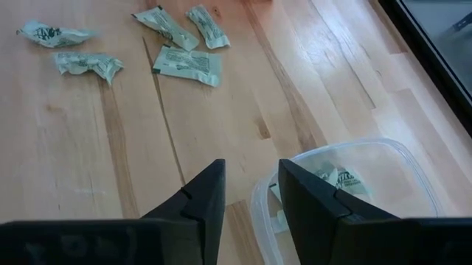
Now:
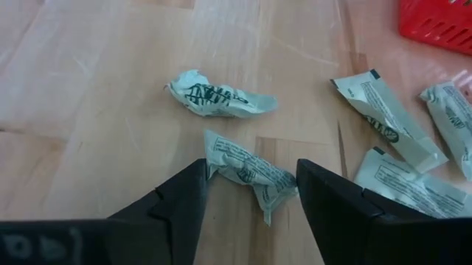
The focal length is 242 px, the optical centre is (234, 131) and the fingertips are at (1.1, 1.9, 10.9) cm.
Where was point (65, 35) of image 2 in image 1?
out of view
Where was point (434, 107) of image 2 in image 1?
[194, 19]
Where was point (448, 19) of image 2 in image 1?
out of view
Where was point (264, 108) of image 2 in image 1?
[89, 33]
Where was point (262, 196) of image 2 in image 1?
[99, 70]
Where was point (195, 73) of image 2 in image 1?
[36, 22]
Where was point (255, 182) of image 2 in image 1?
[90, 64]
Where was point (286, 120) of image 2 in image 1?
[110, 40]
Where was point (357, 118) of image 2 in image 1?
[154, 33]
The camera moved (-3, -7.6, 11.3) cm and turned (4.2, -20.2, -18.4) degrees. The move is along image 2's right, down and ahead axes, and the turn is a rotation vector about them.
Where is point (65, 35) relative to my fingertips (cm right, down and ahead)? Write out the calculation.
Same point in image 1: out of view, so can't triangulate
Depth ~ 13.2 cm
Right of the camera ~ -9.4 cm
Down from the camera ~ -5.3 cm
From the fingertips = (right, down, depth) - fingertips = (-9.4, -5.3, 13.2) - (1.1, 1.9, 10.9) = (-10.5, -7.2, 2.3) cm
Would the fingertips close on that exact spot? no
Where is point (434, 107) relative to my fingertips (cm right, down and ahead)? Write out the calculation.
Same point in image 1: (194, 19)
Lens distortion: small
With the camera's turn undone = (194, 19) rotated by (-4.2, 20.2, 18.4) degrees = (314, 44)
Shift in x = 314 - 434 = -120 px
Pixels from centre = 314 - 234 = 80 px
Depth = (focal length * move right - pixels from centre * move ahead) / shift = (242 * (-3) - 80 * 11.3) / (-120) = (-726 - 904) / (-120) = -1630 / (-120) = 13.6 cm
Right of the camera ~ 11.5 cm
Down from the camera ~ -1.4 cm
From the fingertips = (right, down, depth) - fingertips = (11.5, -1.4, 13.6) - (1.1, 1.9, 10.9) = (10.4, -3.3, 2.7) cm
Would the fingertips close on that exact spot? no
